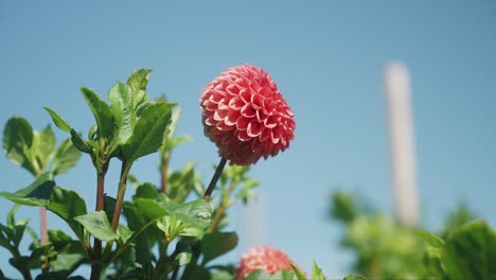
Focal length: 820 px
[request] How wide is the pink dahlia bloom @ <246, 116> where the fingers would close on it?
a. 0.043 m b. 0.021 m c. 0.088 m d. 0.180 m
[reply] c.
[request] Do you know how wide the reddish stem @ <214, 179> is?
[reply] 0.005 m
